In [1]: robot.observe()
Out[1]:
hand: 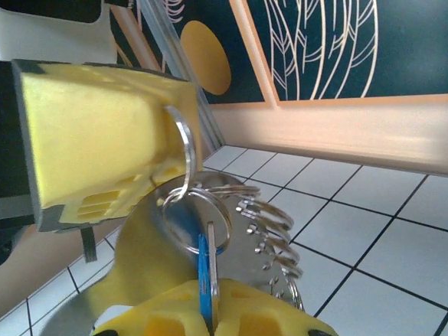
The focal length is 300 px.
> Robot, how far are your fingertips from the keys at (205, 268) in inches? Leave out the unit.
0.8
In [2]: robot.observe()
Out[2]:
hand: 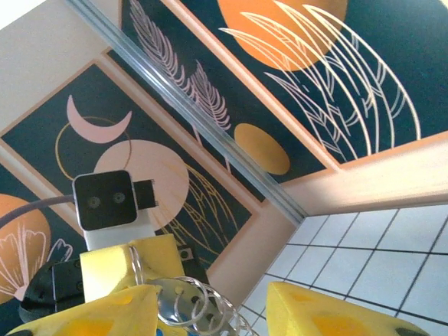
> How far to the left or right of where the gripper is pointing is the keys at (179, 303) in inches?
0.5 to the left
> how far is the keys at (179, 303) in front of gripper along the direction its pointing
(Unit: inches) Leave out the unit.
1.0
